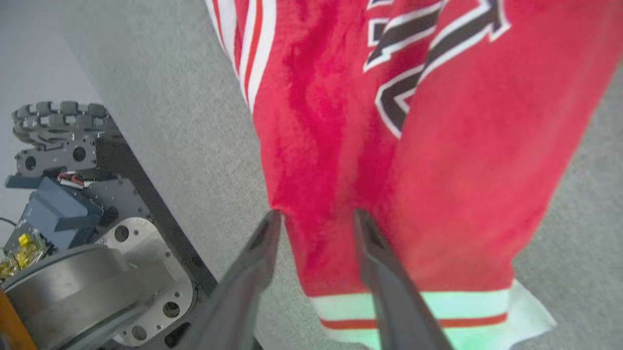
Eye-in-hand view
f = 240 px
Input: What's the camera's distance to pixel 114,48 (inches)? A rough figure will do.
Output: Its depth is about 6in.
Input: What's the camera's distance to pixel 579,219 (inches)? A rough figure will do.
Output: Its depth is about 4in.
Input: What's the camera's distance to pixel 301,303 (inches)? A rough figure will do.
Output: Its depth is about 6in.
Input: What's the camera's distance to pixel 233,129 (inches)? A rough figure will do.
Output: Its depth is about 5in.
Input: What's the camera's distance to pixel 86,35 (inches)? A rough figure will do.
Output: Its depth is about 6in.
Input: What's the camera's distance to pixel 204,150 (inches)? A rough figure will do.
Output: Its depth is about 6in.
